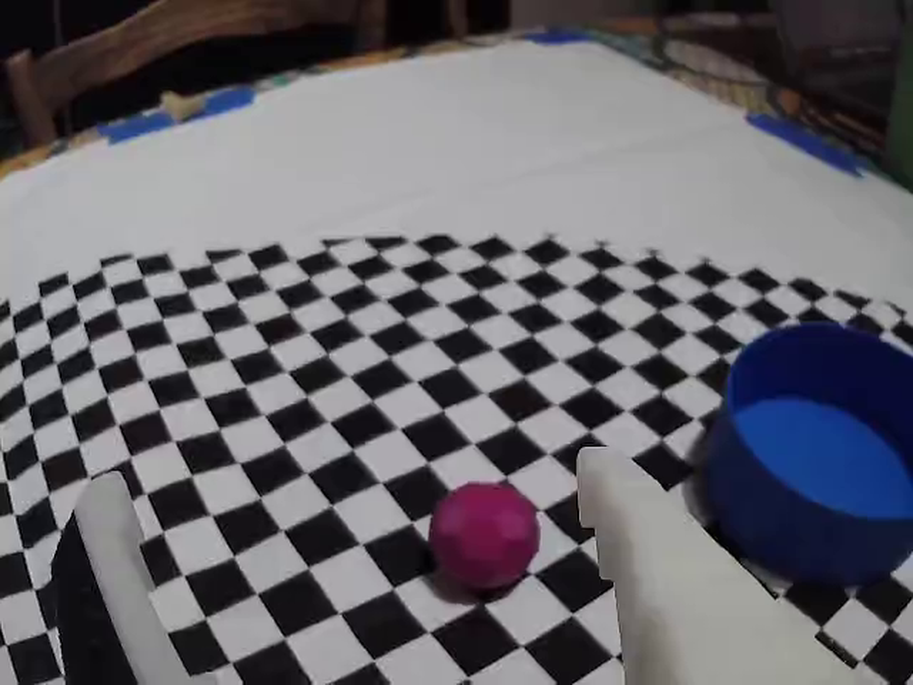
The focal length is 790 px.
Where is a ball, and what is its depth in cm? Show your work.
Position in the image: (487, 533)
Edge pixels: (428, 542), (539, 537)
Apparent size = √((539 - 428)² + (542 - 537)²) = 111 px
Physical size ≈ 3.4 cm
Depth = focal length × physical size / apparent size = 790 × 3.4 / 111 = 24.2 cm
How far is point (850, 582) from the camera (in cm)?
23.7
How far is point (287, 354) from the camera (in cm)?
32.9
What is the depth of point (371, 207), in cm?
43.9
